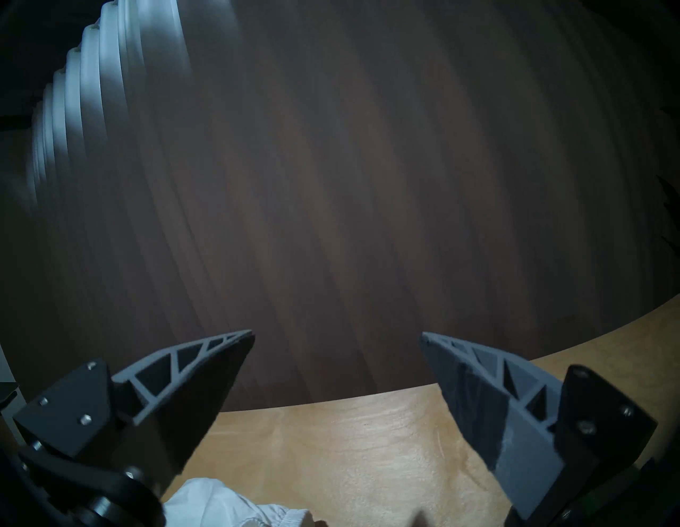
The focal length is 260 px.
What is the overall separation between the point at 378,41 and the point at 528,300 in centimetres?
84.0

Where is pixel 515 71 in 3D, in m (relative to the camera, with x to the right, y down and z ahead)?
(0.462, -0.487, 0.547)

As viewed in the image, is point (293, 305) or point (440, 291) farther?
point (293, 305)

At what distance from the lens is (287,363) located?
946 millimetres

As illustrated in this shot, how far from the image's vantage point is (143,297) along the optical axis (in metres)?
1.07

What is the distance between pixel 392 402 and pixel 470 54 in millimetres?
809

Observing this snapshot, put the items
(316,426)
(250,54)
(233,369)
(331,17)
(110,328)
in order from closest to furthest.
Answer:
(233,369)
(316,426)
(331,17)
(250,54)
(110,328)

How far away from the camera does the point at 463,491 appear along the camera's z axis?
14.7cm

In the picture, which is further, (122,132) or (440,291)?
(122,132)

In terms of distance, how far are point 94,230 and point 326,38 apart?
1328mm

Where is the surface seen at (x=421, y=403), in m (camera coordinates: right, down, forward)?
(0.087, 0.146, 0.251)

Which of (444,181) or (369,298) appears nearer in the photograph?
(444,181)

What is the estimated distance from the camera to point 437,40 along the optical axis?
589mm

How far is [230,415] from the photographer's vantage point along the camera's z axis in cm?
35.1

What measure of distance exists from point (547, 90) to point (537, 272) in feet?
1.59

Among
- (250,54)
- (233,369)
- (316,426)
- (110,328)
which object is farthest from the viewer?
(110,328)

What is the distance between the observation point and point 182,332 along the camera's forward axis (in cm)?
104.7

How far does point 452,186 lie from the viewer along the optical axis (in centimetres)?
67.0

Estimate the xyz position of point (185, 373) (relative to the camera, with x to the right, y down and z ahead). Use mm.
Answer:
(-43, 32, 68)

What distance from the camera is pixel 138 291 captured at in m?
1.07

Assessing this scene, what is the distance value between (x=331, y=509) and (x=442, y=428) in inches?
4.55

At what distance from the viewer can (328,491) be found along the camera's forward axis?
0.19 m

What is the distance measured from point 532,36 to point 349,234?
2.476 ft
